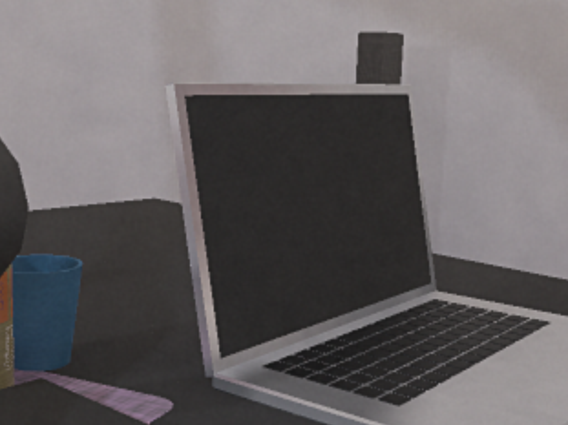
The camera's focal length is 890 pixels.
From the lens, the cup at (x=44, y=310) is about 62.9 centimeters away.
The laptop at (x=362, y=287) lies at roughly 77.4 centimeters from the camera.
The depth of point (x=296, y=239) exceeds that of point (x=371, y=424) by 16.2 centimeters.
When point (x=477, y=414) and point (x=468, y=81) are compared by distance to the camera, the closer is point (x=477, y=414).
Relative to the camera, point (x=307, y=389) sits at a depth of 59.3 centimeters.
